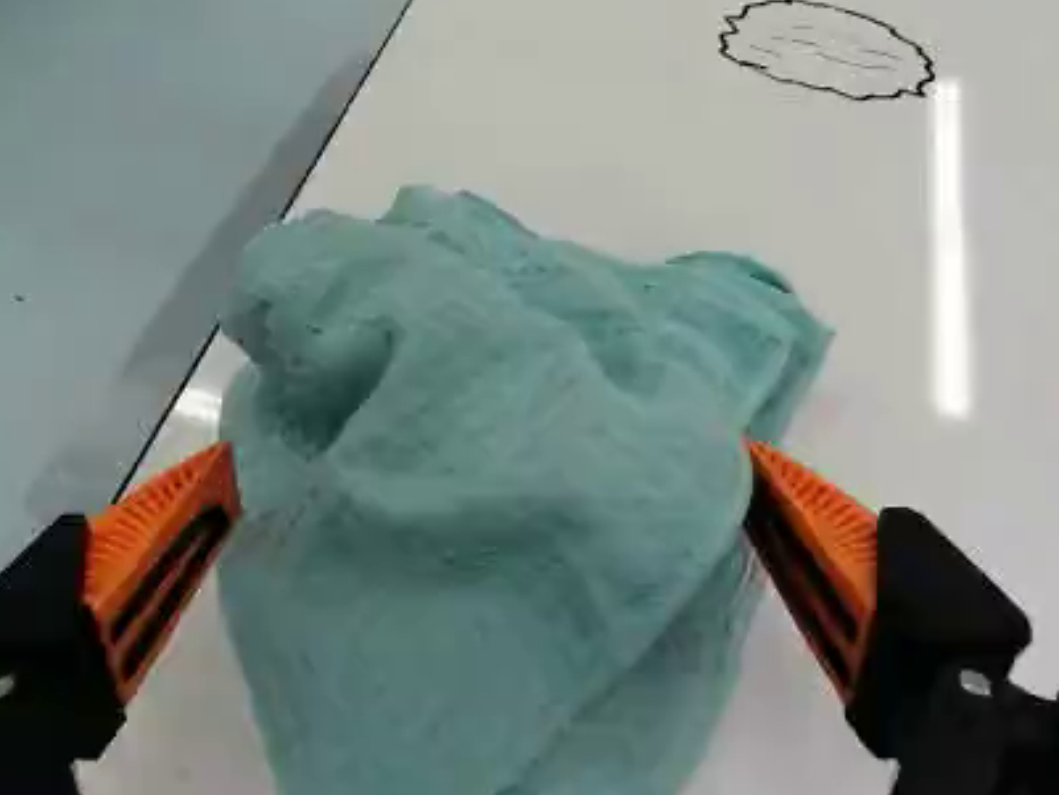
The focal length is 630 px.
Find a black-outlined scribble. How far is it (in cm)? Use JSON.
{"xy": [827, 51], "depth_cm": 32.0}
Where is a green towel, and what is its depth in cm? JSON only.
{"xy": [511, 545], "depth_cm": 13.4}
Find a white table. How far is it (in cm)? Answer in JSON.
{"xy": [532, 59], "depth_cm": 31.5}
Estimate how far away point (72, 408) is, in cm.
105.1
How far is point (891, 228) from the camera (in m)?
0.261
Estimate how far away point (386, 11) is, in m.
1.580
